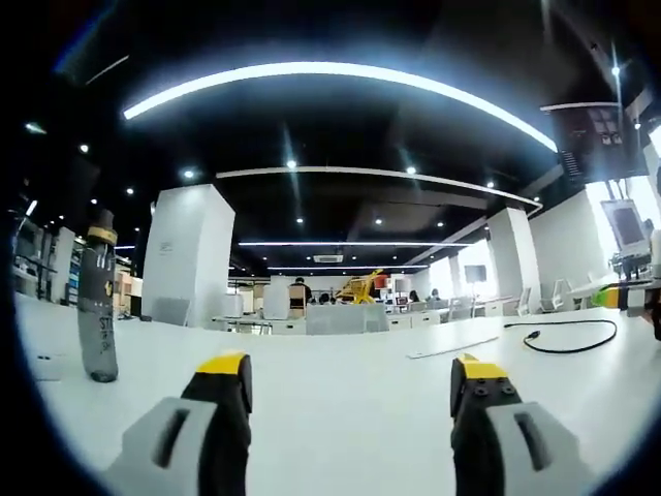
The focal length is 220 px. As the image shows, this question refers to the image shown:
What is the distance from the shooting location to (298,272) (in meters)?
5.879

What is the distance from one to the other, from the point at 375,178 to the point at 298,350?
3228 millimetres

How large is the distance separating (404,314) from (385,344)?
2.115 metres

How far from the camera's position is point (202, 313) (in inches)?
89.46

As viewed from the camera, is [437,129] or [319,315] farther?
[437,129]

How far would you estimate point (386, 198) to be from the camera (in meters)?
3.980

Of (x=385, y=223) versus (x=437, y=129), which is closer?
(x=437, y=129)

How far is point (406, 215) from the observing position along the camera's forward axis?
4.723 meters

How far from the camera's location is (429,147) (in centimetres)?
266.2

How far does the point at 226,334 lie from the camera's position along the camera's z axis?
2.931 feet

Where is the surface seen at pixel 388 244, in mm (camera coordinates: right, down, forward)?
(1094, -261, 5787)

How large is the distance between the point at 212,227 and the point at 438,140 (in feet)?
11.010

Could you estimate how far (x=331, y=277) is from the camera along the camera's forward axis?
593.3cm

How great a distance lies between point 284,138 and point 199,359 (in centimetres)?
275.6

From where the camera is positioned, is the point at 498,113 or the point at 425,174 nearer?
the point at 498,113

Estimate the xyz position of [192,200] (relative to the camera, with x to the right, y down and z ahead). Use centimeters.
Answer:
(-212.6, -72.8, 238.1)

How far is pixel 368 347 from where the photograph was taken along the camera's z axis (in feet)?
2.216
